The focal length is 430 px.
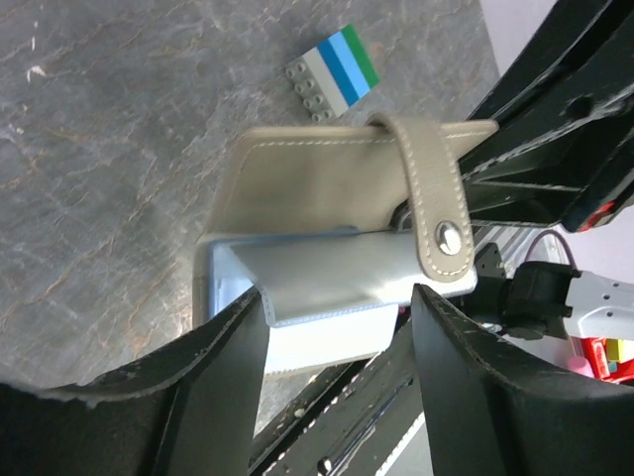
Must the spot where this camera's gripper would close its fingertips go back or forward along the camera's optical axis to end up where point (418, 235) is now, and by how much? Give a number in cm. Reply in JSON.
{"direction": "back", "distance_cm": 3.7}

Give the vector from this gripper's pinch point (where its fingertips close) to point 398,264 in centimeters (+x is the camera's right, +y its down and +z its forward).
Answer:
(2.4, -0.9, 1.8)

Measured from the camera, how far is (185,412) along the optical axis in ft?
0.227

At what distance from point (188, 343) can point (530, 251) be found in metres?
0.668

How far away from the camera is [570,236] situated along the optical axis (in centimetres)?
75.1

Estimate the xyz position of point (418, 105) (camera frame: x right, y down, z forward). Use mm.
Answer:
(128, -166, 531)

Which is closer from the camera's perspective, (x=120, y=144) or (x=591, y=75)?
(x=591, y=75)

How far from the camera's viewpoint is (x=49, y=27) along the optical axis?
0.982 feet

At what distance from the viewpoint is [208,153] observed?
36.6cm

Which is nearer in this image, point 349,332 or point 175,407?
point 175,407

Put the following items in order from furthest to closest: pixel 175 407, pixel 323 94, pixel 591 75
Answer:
pixel 323 94 > pixel 591 75 > pixel 175 407

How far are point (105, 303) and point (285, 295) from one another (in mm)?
222

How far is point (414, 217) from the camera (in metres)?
0.115

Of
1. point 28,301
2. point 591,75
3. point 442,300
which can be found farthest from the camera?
point 28,301

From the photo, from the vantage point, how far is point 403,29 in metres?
0.517

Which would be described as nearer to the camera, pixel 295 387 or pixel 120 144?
pixel 120 144

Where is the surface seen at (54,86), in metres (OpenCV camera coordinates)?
(-0.176, -0.102, 0.301)

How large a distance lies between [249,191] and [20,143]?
233 mm

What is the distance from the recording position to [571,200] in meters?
0.182

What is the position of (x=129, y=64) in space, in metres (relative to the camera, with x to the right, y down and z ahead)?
(-0.139, -0.129, 0.329)

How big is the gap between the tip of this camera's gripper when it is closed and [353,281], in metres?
0.011

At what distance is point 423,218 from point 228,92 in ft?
1.010

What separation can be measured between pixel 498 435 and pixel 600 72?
0.136 m

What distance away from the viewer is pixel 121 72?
325mm

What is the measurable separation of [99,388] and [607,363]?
0.986 m

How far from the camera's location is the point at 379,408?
483 millimetres

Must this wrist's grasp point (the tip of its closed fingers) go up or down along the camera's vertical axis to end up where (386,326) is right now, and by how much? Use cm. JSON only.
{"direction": "down", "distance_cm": 2.5}
